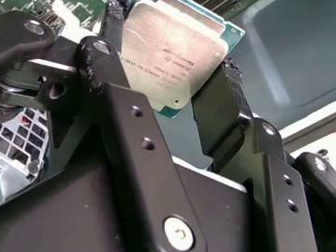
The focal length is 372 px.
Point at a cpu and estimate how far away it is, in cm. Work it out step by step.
Pixel: (175, 60)
Endpoints: (123, 24), (210, 76)
Size in the image = √((210 - 123)² + (76 - 24)²) = 101 px
Real size ≈ 4.1 cm
Distance from the camera = focal length × real size / size in the image = 372 × 4.1 / 101 = 15.1 cm
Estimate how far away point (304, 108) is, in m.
0.211
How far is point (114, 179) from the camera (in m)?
0.074
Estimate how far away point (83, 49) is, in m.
0.113
